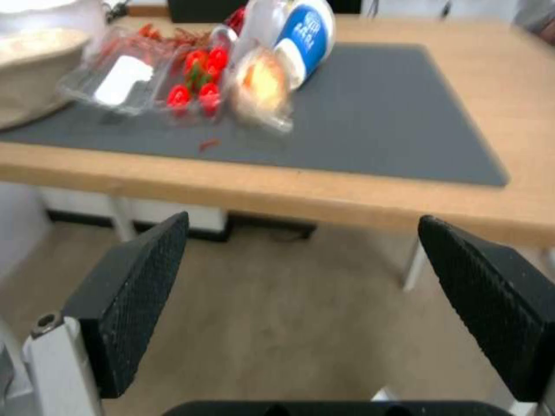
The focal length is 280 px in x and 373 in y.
The 3D distance between point (x=174, y=166) and point (x=341, y=163) comes to 17.9 cm.
From the lens, point (x=196, y=92) is about 38.7 cm away.
From the lens, point (x=151, y=353) is about 93.3 cm away.
